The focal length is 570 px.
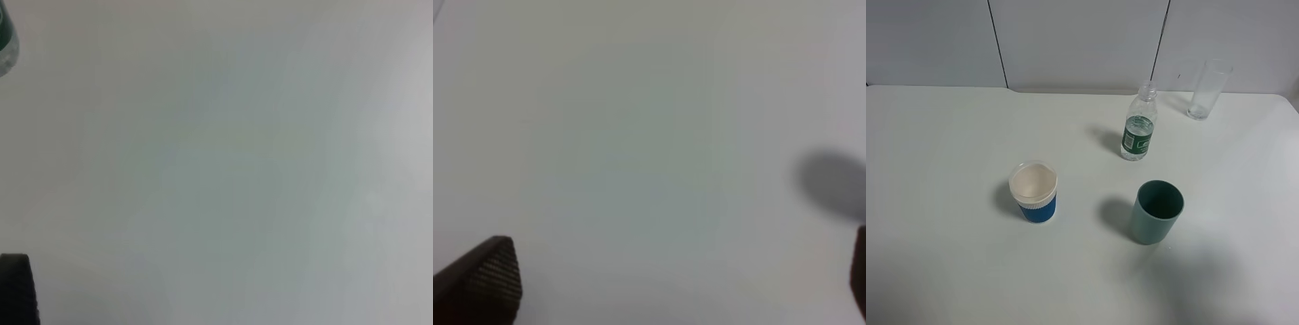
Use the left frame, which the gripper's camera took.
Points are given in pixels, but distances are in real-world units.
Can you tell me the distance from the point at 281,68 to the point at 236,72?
3.4 centimetres

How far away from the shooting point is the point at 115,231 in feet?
1.097

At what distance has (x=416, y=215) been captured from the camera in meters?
0.351

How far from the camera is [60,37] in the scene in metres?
0.418

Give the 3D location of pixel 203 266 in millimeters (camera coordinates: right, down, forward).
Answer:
(-7, 59, 326)

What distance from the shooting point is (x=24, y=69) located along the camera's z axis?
0.399m

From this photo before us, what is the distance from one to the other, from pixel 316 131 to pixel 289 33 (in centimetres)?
9.4

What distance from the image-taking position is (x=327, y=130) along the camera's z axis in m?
0.386

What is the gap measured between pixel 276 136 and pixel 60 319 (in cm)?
17.3

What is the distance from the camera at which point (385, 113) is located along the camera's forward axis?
0.397 m

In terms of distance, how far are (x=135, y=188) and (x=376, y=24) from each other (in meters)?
0.235

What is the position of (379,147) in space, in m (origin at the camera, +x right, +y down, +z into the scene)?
(0.109, -0.010, 0.379)

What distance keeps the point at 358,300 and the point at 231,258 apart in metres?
0.075

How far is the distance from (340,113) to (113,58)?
165 mm

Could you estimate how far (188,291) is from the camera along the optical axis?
0.316 m

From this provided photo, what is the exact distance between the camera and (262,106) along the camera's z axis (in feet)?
1.291

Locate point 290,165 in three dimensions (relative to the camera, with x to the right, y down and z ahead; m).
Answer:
(0.048, 0.002, 0.367)

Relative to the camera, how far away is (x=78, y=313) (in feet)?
1.005
